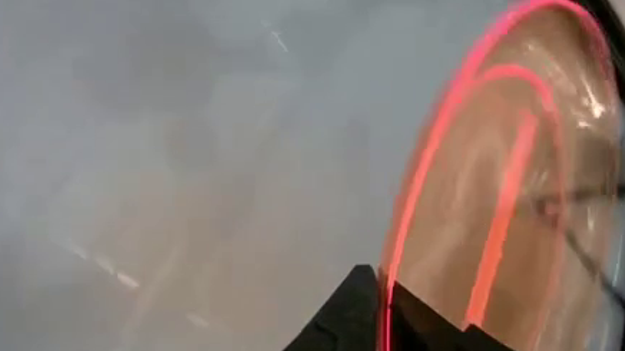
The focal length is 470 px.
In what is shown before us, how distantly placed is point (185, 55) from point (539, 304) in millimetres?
202

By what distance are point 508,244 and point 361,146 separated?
0.153 meters

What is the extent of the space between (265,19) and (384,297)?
0.743ft

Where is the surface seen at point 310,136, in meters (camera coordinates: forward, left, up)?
(0.281, 0.001, 0.023)

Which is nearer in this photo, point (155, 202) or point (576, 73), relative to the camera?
point (576, 73)

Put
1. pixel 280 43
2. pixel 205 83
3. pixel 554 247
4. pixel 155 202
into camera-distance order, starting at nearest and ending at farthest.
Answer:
pixel 554 247, pixel 155 202, pixel 205 83, pixel 280 43

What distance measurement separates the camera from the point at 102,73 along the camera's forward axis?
22.0cm

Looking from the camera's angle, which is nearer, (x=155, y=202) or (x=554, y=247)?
(x=554, y=247)

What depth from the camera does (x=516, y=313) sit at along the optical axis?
0.162m

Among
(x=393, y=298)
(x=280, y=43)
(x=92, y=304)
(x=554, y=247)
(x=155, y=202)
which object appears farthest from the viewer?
(x=280, y=43)

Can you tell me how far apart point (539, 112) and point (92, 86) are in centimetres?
19.1

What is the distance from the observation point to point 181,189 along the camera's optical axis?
0.755 ft

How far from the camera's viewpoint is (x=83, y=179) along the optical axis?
20.6cm

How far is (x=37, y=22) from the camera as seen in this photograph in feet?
0.685

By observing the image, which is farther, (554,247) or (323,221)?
(323,221)

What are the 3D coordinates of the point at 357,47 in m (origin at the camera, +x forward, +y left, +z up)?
(0.317, -0.031, 0.086)

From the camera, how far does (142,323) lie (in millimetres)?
208

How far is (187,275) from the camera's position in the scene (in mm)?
223

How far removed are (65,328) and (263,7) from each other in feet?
0.652

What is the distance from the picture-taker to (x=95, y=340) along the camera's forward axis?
0.643 ft

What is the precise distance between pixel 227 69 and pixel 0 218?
0.130 m

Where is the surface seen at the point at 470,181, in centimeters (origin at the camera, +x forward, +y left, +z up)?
(15.3, -5.3, -0.2)

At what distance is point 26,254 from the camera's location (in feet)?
0.618
